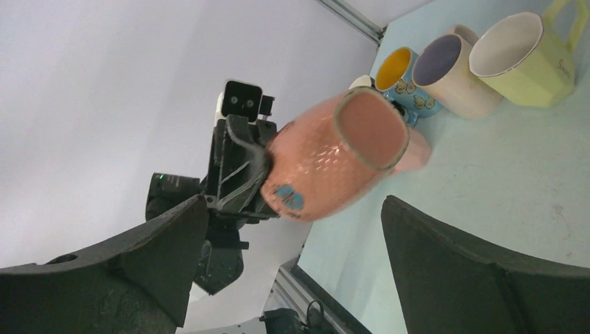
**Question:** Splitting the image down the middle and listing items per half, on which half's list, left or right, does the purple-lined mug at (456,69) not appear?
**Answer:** left

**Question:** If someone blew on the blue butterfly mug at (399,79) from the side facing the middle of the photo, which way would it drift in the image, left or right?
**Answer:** right

